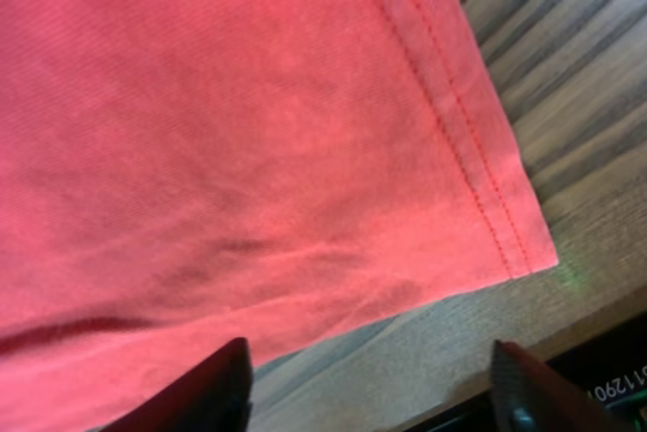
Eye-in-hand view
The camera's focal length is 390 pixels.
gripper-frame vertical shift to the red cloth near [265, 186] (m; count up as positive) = 0.037
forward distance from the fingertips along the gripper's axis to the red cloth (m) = 0.021
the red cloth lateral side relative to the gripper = left
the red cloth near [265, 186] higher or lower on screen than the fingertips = higher
